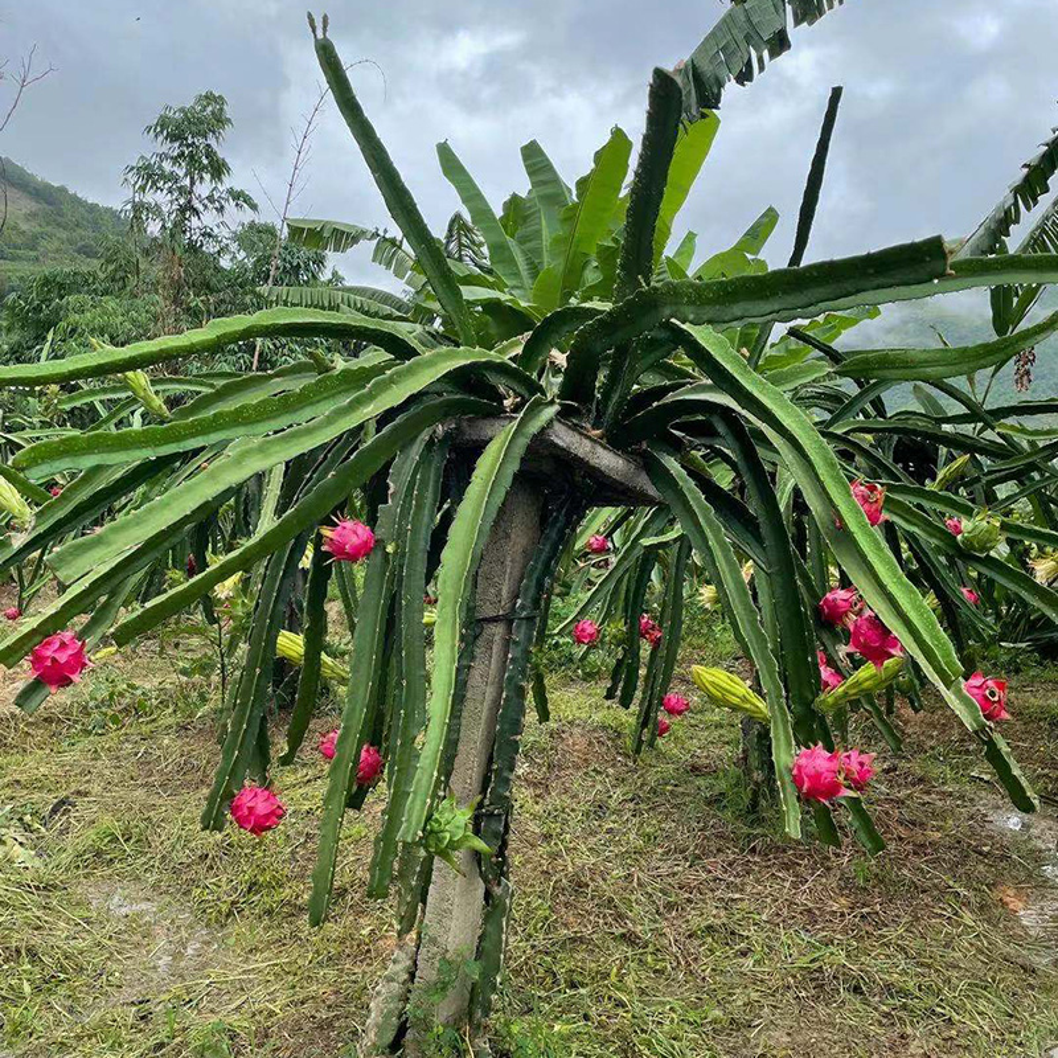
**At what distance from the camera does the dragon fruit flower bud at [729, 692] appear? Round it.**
about 2.6 m

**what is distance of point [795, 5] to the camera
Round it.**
about 3.3 m

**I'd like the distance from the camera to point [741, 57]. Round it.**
about 3.2 m

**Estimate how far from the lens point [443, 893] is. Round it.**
about 2.7 m

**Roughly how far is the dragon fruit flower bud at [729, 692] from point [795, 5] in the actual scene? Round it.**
about 1.9 m

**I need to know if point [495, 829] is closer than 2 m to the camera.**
no

